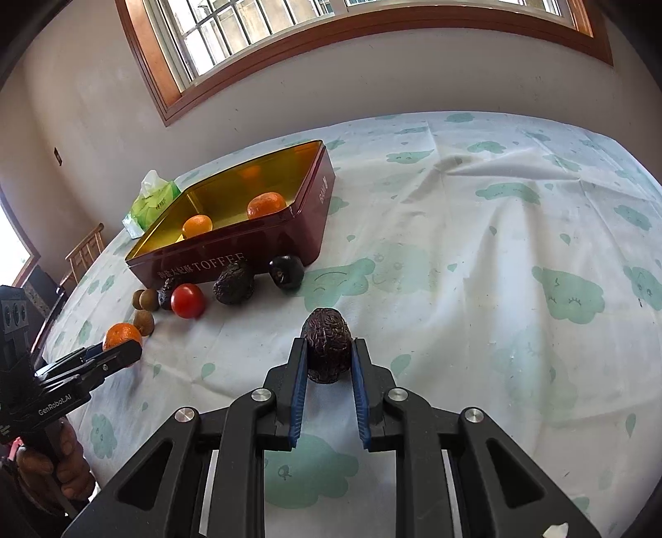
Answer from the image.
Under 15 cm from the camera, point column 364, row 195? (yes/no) No.
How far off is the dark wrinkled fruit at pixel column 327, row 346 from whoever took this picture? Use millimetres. ~114 mm.
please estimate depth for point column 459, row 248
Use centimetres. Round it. ~16 cm.
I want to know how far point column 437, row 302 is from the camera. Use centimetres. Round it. ~14 cm.
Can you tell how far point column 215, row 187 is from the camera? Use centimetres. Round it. ~35 cm.
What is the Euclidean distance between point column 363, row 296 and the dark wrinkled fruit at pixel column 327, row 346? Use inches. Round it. ~2 in.
